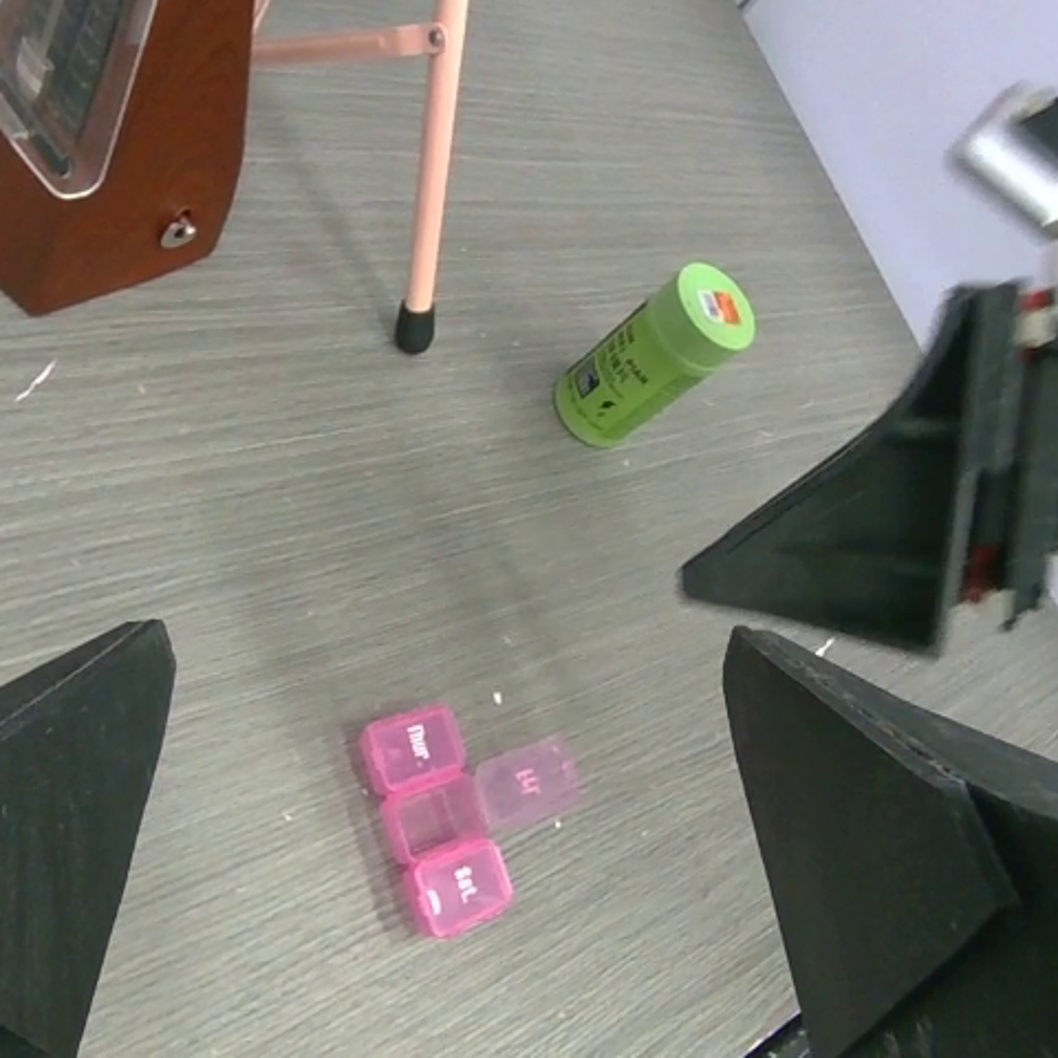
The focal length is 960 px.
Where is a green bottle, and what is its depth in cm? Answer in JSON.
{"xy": [679, 336], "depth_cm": 45.7}
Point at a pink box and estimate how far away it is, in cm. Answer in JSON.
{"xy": [459, 891], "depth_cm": 37.0}
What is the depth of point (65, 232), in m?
0.367
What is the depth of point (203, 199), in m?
0.412
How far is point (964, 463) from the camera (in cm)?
24.9
